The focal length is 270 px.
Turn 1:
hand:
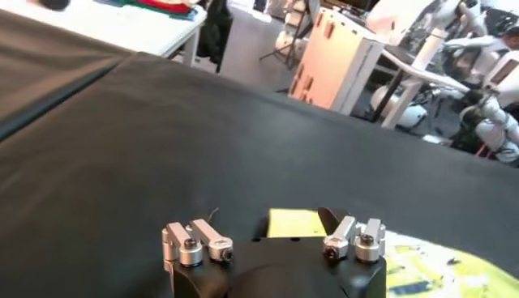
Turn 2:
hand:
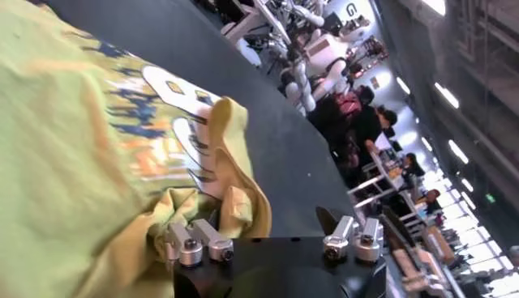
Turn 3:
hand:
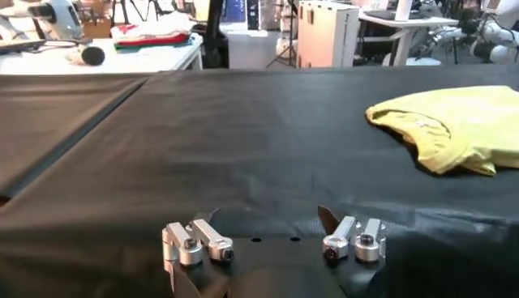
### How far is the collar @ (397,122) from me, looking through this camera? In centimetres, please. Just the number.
42.7

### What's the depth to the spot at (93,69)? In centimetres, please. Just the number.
80.9

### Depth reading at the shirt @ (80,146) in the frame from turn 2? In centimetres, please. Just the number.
17.9

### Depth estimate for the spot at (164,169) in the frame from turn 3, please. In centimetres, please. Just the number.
36.2

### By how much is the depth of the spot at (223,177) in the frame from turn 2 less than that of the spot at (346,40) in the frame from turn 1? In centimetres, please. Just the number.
93.9

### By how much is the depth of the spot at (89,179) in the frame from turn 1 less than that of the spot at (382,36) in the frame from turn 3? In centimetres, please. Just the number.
349.4

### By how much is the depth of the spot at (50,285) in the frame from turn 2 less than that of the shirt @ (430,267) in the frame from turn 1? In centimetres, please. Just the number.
14.1

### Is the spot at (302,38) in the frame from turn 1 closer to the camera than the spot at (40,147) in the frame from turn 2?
No

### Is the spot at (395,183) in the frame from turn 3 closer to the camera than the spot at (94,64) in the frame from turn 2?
No

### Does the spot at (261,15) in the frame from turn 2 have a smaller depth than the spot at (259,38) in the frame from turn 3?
Yes

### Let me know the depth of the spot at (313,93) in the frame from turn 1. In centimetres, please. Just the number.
151.0

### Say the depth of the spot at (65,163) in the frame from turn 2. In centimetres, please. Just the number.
16.7

